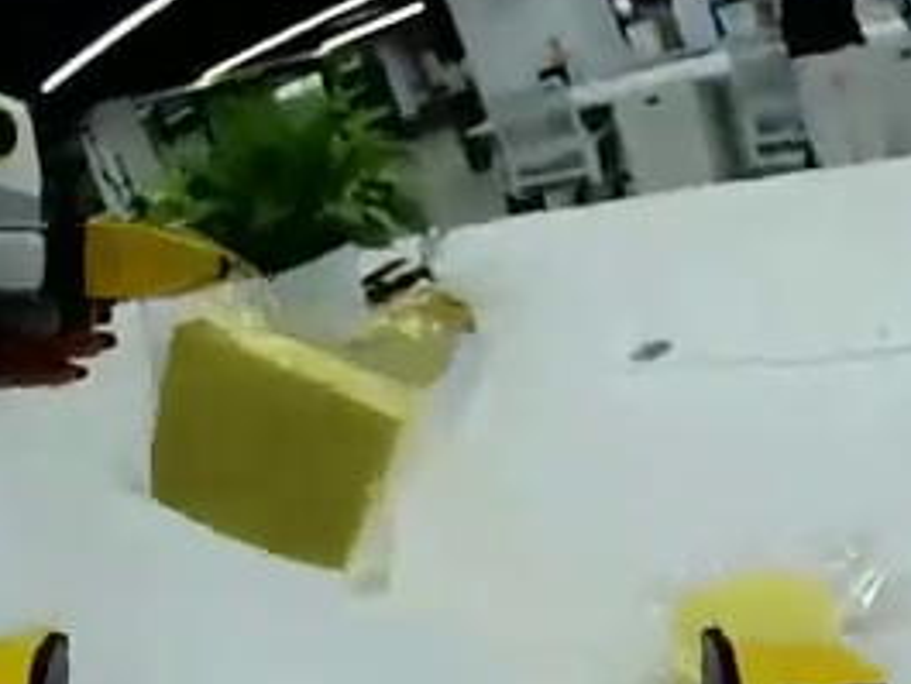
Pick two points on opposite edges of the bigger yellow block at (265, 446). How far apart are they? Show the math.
Actual span ≈ 7.3 cm
Opposite edges: (230, 534), (308, 343)
Span in pixels = √((308 - 230)² + (534 - 343)²) = 206 px
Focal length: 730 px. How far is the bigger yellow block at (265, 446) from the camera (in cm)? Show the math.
Depth = focal length × actual span / span in pixels = 730 × 7.3 / 206 = 25.9 cm
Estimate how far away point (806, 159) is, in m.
2.731
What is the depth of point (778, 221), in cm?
82.6
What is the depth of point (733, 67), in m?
2.847
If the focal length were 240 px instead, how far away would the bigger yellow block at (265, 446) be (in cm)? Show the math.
Depth = focal length × actual span / span in pixels = 240 × 7.3 / 206 = 8.5 cm
